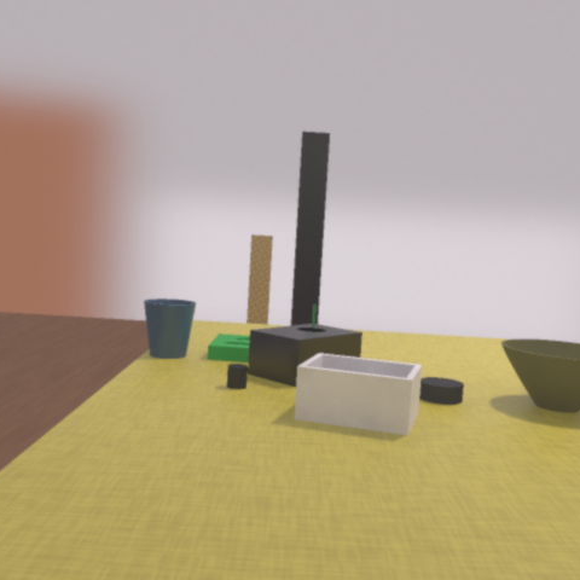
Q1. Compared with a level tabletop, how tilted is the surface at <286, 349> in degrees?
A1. approx. 90°

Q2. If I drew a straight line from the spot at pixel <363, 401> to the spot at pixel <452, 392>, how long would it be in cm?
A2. approx. 18.0cm

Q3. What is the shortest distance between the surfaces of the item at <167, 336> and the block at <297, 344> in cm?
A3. approx. 12.8cm

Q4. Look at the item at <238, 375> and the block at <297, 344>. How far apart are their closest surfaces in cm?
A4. approx. 5.3cm

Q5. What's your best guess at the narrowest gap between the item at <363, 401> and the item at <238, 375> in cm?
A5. approx. 9.8cm

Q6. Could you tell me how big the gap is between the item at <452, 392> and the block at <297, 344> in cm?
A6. approx. 12.2cm

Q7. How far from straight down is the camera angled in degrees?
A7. approx. 85°

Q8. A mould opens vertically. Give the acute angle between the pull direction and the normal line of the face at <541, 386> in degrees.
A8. approx. 56°

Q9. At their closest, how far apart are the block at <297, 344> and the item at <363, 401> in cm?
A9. approx. 6.7cm

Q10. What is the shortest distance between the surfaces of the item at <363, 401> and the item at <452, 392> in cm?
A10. approx. 6.4cm

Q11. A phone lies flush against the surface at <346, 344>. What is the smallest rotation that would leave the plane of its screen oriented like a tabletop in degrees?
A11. approx. 90°

